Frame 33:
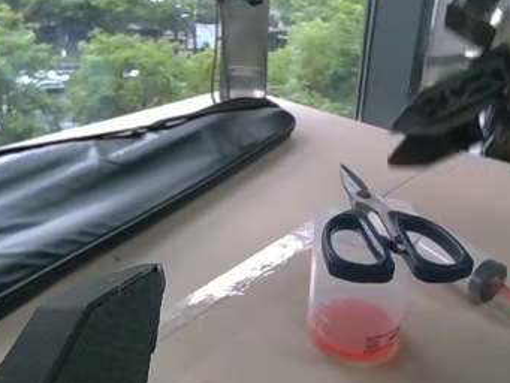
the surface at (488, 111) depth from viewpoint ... 364 mm
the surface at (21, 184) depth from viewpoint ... 531 mm
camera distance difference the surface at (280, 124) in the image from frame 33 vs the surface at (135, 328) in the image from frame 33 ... 673 mm
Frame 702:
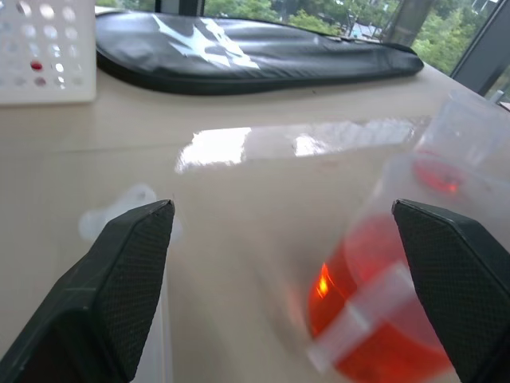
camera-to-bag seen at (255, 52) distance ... 432 mm
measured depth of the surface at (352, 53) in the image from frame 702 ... 534 mm
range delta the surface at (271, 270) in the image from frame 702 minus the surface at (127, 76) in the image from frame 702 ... -128 mm
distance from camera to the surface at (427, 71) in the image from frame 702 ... 680 mm
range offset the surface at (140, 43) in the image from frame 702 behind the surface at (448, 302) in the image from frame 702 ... 303 mm
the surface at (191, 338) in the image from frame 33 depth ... 401 mm
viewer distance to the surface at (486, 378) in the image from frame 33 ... 357 mm
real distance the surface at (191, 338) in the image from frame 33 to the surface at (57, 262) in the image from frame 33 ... 112 mm
